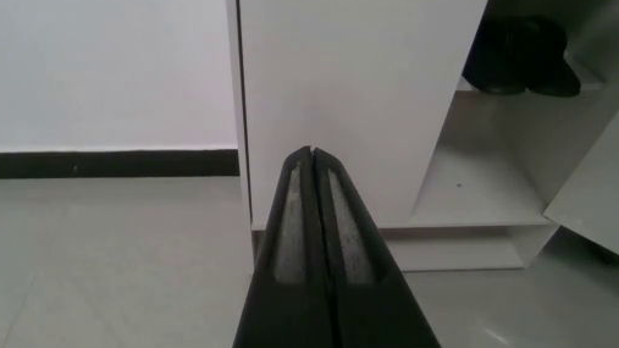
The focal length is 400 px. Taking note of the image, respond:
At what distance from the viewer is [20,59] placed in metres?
0.75

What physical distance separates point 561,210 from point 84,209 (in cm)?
97.4

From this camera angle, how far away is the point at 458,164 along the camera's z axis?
0.84 m

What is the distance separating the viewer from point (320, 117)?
0.54 metres

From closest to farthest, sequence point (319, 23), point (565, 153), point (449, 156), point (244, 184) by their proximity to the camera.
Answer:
1. point (319, 23)
2. point (244, 184)
3. point (565, 153)
4. point (449, 156)

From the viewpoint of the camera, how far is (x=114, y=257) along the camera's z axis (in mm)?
810

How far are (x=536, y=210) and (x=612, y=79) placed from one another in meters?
0.25

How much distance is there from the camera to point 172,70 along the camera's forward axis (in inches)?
31.44

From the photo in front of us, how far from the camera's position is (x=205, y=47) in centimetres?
77.4

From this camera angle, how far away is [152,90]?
826mm

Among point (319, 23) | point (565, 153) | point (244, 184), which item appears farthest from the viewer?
point (565, 153)

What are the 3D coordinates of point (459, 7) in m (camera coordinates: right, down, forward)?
(0.167, -0.187, 0.463)

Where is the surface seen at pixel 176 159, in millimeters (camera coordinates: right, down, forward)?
(-323, -36, 938)

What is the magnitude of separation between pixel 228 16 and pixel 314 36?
0.10 meters

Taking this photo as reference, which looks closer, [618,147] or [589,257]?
[618,147]

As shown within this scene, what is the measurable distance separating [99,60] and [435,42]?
0.64 metres

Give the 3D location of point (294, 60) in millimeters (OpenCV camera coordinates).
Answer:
(-19, -136, 480)

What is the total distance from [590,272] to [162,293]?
891 millimetres

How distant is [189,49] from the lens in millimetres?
773

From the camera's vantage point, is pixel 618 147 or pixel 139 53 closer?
pixel 618 147

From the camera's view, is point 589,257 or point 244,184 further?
point 589,257

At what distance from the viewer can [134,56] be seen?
773 mm

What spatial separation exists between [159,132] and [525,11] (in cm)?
79.6
